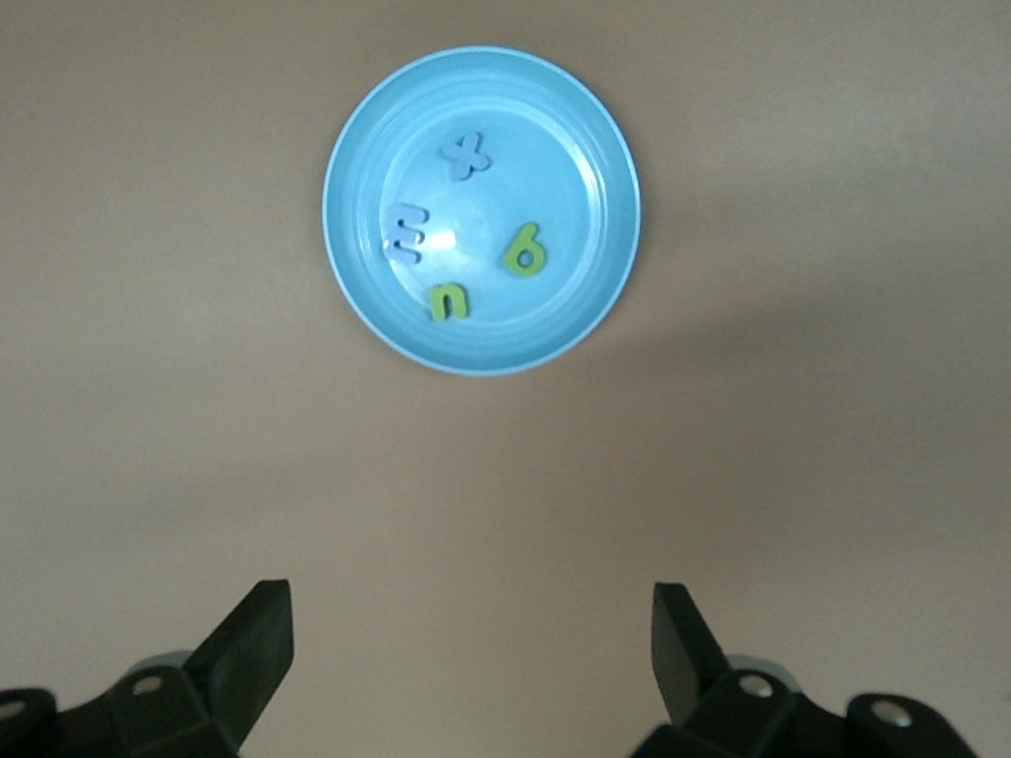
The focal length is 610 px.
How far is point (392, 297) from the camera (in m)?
0.409
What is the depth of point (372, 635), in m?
0.480
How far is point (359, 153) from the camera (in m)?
0.385
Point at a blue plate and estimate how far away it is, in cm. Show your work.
Location: (482, 212)
Edge pixels: (442, 53), (521, 369)
Size in pixels = sqrt((521 - 442)^2 + (369 - 53)^2) = 326 px
True size ≈ 19.9 cm
Depth = focal length * true size / size in pixels = 610 * 19.9 / 326 = 37.2 cm
